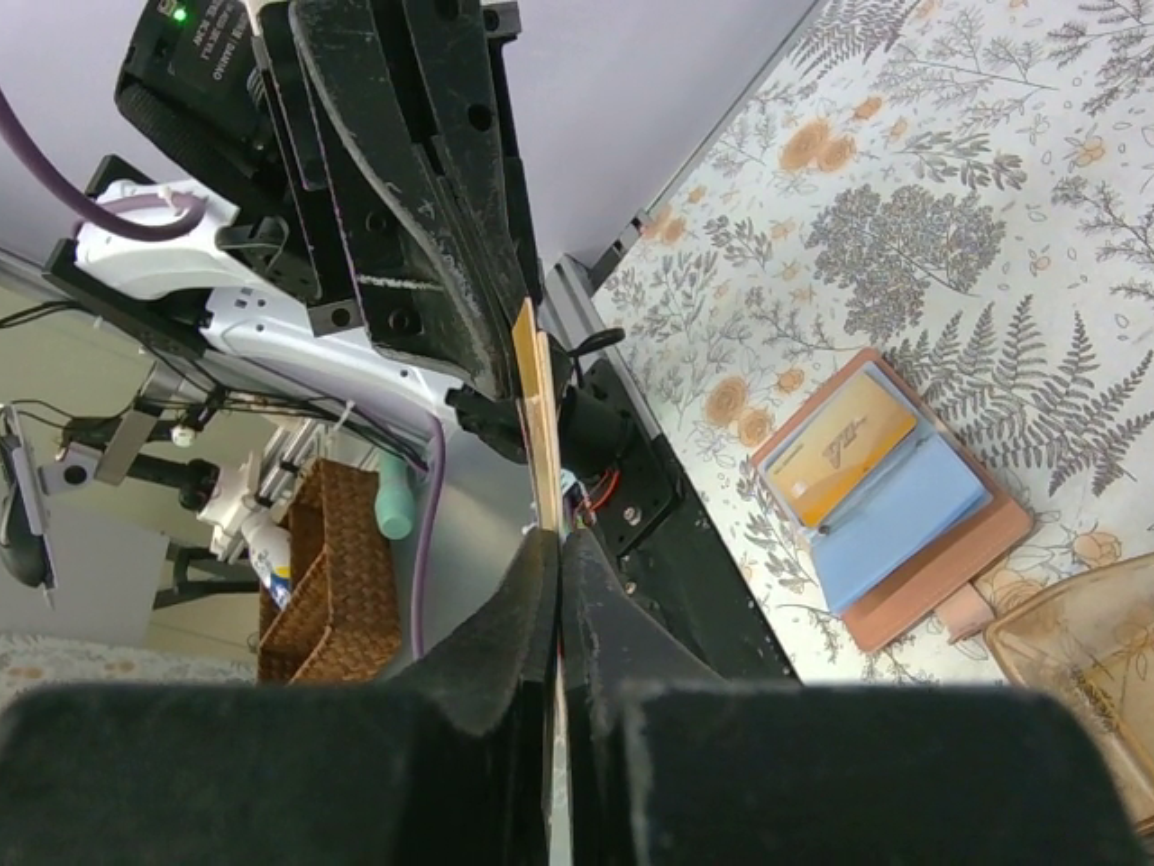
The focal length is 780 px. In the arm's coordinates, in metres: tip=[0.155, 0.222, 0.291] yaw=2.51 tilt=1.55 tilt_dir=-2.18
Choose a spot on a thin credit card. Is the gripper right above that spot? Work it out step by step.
Thin credit card: at (860, 424)
Where the gripper would land: (1143, 788)
Offset right in the image: about -0.058 m
Offset up in the image: about 0.207 m
Image right, in the arm's axes = (cos(yaw), sin(yaw)) = (cos(2.51), sin(2.51)) = (-0.807, 0.590)
Image up, in the arm's axes = (-sin(yaw), cos(yaw)) = (-0.590, -0.807)
Move = offset right * image right + offset up * image up = -0.058 * (-0.807, 0.590) + 0.207 * (-0.590, -0.807) = (-0.075, -0.201) m
New position = tip + move = (0.155, 0.222) + (-0.075, -0.201) = (0.080, 0.021) m
Distance to move = sqrt((-0.075)^2 + (-0.201)^2) = 0.215 m
Lined up (within 0.02 m)? 0.215 >= 0.02, so no
